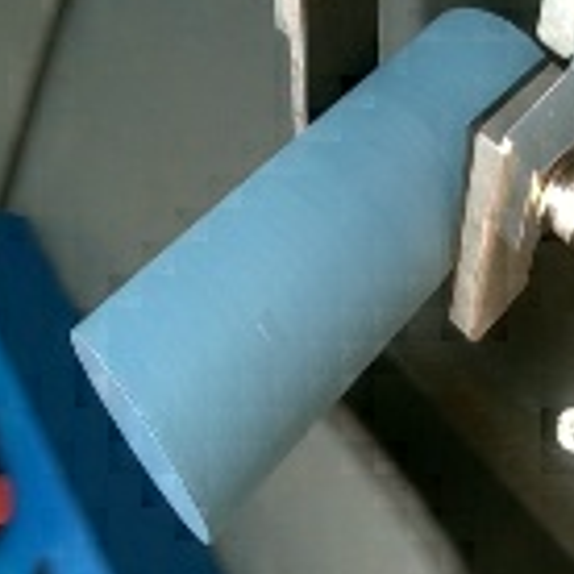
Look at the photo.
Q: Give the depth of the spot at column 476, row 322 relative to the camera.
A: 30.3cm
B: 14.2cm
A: B: 14.2cm
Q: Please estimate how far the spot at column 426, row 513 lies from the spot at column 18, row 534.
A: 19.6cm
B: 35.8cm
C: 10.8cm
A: A: 19.6cm
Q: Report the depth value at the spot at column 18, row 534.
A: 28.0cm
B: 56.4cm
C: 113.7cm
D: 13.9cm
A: A: 28.0cm
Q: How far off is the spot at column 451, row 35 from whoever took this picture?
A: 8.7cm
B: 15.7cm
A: B: 15.7cm
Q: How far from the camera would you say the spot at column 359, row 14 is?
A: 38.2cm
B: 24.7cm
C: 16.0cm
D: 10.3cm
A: C: 16.0cm
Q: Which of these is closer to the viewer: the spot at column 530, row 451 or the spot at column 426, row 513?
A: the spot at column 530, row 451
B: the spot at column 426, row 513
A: B: the spot at column 426, row 513
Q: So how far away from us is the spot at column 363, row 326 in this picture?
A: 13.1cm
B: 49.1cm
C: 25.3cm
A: A: 13.1cm
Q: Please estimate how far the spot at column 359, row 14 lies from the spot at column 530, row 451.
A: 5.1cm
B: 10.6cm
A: B: 10.6cm
